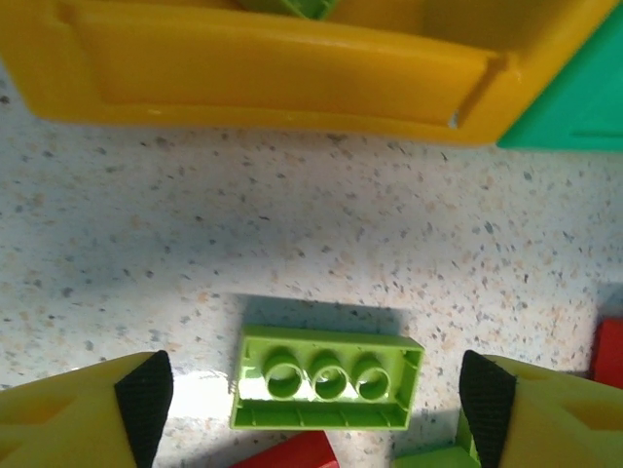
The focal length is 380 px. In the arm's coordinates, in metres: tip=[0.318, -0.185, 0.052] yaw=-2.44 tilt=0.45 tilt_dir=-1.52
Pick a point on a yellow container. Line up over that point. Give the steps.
Yellow container: at (435, 70)
Spot straight below the gripper: (284, 318)
Offset right in the picture ≈ 0.031 m
Offset up in the picture ≈ 0.074 m
Picture right, in the arm's axes = (cos(yaw), sin(yaw)) = (cos(-2.44), sin(-2.44)) = (-0.764, -0.645)
Picture up, in the arm's axes = (-sin(yaw), cos(yaw)) = (0.645, -0.764)
Move = offset right × picture right + offset up × picture up = 0.031 × (-0.764, -0.645) + 0.074 × (0.645, -0.764) = (0.024, -0.077) m
Goal = tip + move = (0.318, -0.185) + (0.024, -0.077) = (0.342, -0.262) m
Length of the move = √(0.024² + (-0.077)²) = 0.081 m
Lined up already (within 0.02 m)? 0.081 ≥ 0.02, so no
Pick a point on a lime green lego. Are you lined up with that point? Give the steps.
Lime green lego: at (304, 379)
Spot straight below the gripper: (284, 318)
Offset right in the picture ≈ 0.006 m
Offset up in the picture ≈ -0.021 m
Picture right, in the arm's axes = (cos(yaw), sin(yaw)) = (cos(-2.44), sin(-2.44)) = (-0.764, -0.645)
Picture up, in the arm's axes = (-sin(yaw), cos(yaw)) = (0.645, -0.764)
Move = offset right × picture right + offset up × picture up = 0.006 × (-0.764, -0.645) + (-0.021) × (0.645, -0.764) = (-0.018, 0.012) m
Goal = tip + move = (0.318, -0.185) + (-0.018, 0.012) = (0.300, -0.173) m
Length of the move = √((-0.018)² + 0.012²) = 0.022 m
Lined up (within 0.02 m)? 0.022 ≥ 0.02, so no
